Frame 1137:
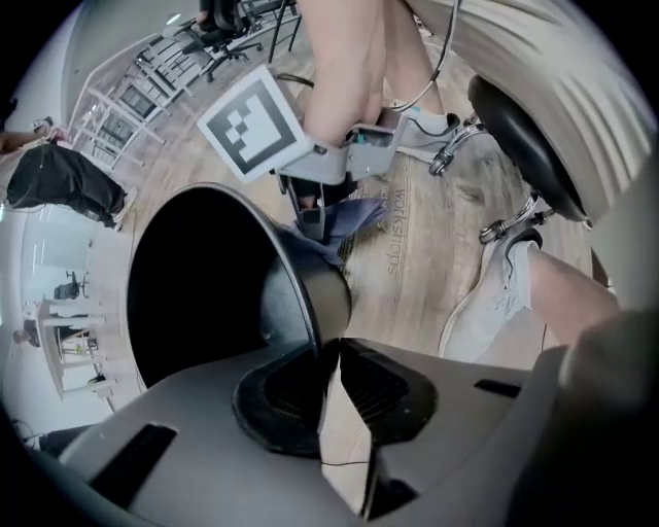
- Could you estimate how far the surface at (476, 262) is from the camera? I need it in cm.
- Its depth is about 26.3 cm.
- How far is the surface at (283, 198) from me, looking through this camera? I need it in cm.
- Depth: 35.6 cm.
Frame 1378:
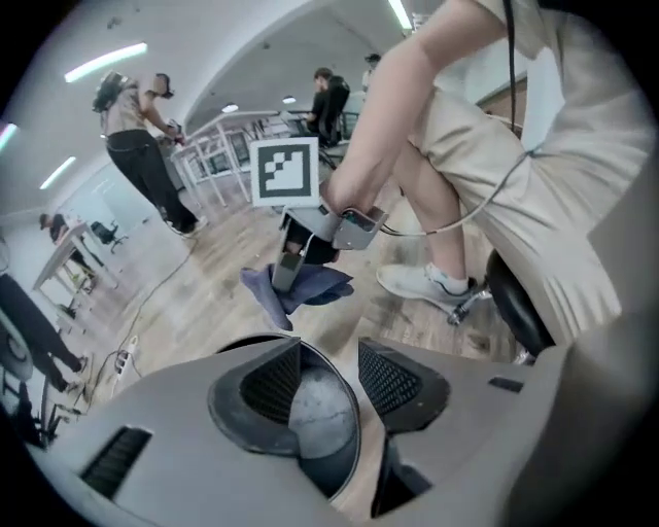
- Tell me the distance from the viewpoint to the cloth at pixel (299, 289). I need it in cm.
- Its depth is about 22.5 cm.
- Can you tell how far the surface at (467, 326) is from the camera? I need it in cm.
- It's about 36.5 cm away.
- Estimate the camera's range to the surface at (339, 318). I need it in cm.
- Close to 46.0 cm.
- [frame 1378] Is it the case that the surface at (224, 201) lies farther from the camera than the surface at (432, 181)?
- yes
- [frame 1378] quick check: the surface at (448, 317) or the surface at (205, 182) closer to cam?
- The surface at (448, 317), I think.
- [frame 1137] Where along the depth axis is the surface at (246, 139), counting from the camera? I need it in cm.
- Looks like 8.6 cm.
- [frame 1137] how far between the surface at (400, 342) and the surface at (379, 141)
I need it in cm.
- I'd say 31.9 cm.
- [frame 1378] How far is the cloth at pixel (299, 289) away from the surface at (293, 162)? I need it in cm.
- The distance is about 16.6 cm.
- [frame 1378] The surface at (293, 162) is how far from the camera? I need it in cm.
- Approximately 12.9 cm.
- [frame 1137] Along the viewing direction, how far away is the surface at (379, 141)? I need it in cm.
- 11.8 cm from the camera.
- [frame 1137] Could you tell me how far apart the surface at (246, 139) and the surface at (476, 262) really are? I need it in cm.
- Roughly 42.1 cm.
